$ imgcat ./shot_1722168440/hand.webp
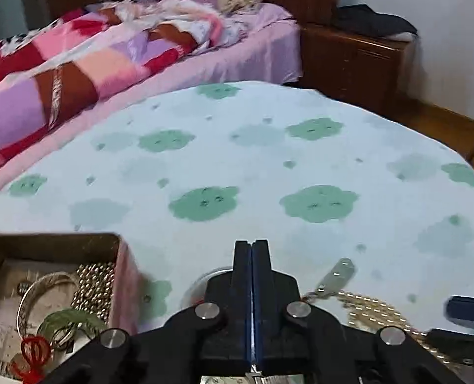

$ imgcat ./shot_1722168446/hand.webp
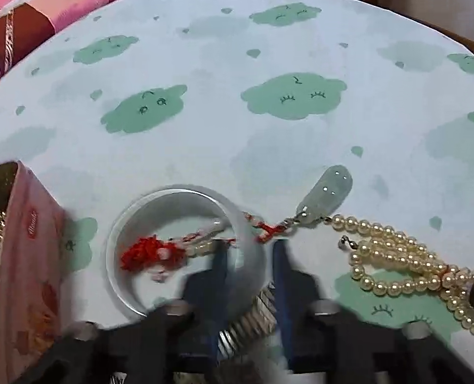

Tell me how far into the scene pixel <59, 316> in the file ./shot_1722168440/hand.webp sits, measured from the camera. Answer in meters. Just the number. 0.178
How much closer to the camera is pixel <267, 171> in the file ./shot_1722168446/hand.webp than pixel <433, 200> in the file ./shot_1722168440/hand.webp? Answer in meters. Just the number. 0.091
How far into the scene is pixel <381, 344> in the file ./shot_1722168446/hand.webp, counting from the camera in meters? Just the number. 0.064
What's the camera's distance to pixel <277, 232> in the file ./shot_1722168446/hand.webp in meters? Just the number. 0.147
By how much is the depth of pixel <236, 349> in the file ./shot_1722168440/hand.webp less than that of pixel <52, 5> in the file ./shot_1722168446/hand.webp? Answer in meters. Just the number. 0.556
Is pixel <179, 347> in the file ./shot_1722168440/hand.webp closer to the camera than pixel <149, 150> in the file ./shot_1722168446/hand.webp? Yep.
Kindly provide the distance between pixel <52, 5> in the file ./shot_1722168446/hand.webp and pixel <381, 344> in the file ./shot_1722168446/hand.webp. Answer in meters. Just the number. 0.981
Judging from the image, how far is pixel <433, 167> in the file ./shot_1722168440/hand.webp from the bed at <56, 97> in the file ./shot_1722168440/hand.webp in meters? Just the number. 0.878
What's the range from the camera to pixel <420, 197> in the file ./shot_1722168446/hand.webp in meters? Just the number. 0.146
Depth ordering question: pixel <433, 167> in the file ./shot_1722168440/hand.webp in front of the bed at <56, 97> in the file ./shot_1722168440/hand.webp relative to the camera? Yep.
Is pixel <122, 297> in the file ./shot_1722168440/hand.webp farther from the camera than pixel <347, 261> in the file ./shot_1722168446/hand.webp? Yep.
